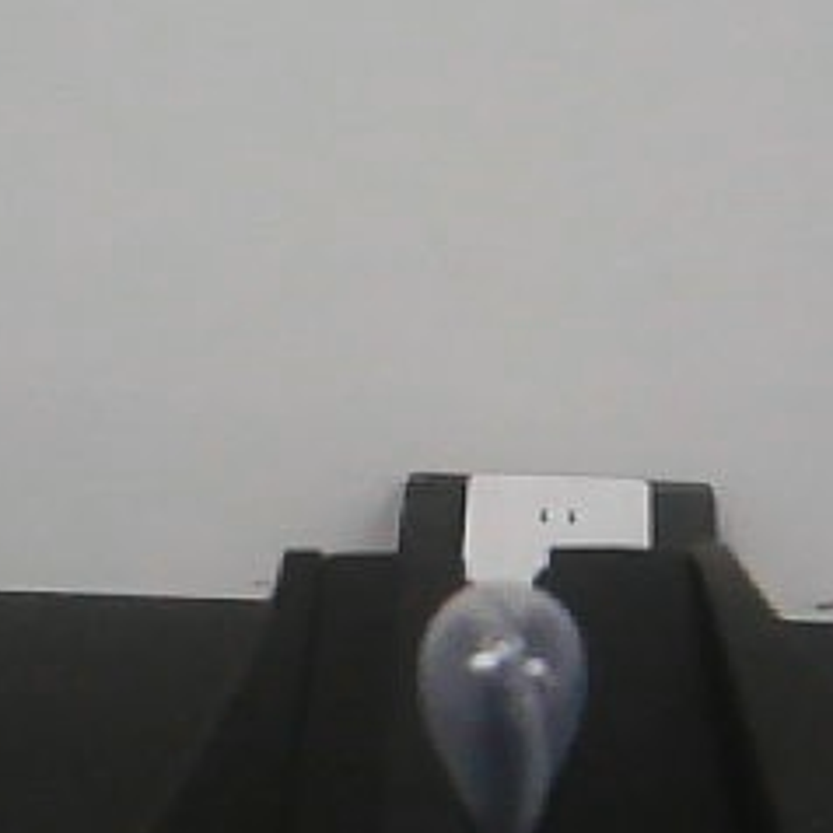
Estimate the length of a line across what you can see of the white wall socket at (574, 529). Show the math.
Actual size: about 8.5 cm
Endpoints: (467, 527), (649, 532)
Size in pixels = sqrt((649 - 467)^2 + (532 - 527)^2) = 182 px
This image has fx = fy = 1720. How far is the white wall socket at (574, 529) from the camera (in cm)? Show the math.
Depth = focal length * actual size / size in pixels = 1720 * 8.5 / 182 = 80.3 cm
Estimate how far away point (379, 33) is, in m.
0.797
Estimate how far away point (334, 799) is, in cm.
9.3
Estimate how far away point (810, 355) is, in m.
0.815
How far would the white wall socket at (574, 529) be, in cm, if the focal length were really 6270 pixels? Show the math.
Depth = focal length * actual size / size in pixels = 6270 * 8.5 / 182 = 292.8 cm
